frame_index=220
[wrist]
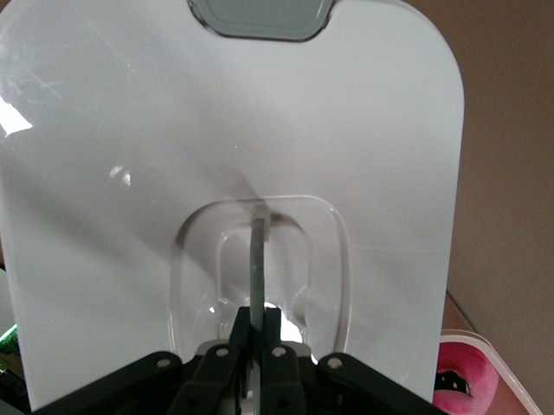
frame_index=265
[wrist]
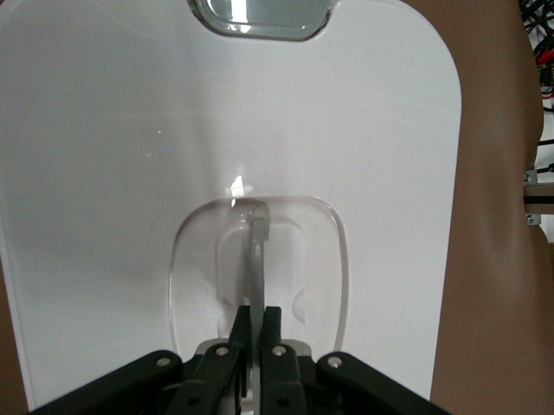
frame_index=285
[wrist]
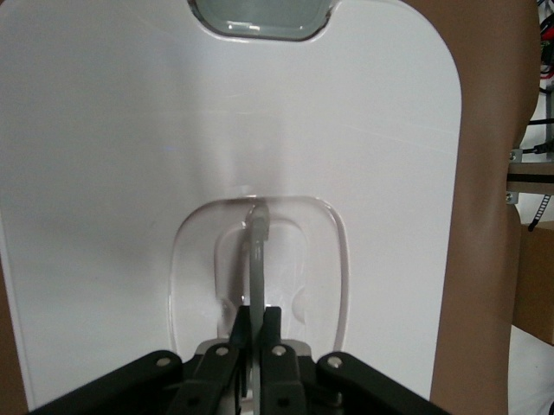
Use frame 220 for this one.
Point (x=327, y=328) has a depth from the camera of 21 centimetres.
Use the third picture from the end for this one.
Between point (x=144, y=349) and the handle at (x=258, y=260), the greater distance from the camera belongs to point (x=144, y=349).
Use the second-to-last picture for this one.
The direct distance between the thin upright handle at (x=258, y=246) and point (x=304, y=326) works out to 7 centimetres.
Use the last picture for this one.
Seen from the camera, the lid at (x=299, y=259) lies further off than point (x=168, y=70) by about 5 centimetres.
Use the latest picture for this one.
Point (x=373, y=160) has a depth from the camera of 22 centimetres.
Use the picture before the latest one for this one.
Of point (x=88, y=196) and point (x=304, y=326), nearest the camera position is point (x=88, y=196).
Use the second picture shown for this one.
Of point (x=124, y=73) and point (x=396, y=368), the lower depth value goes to point (x=124, y=73).
